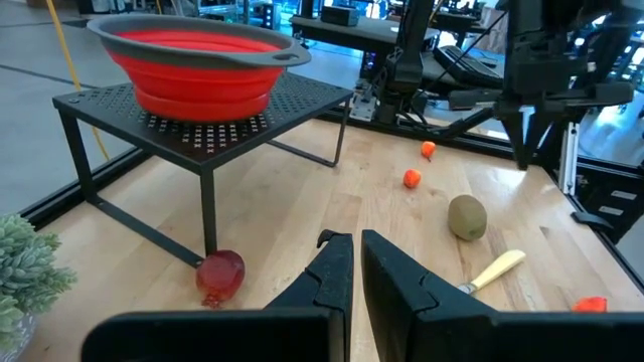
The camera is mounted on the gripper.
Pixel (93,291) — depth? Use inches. 12.3 inches.
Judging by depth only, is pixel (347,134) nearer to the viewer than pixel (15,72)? Yes.
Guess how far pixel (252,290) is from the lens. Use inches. 13.4 inches.
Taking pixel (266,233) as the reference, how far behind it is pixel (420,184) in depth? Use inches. 6.3 inches.
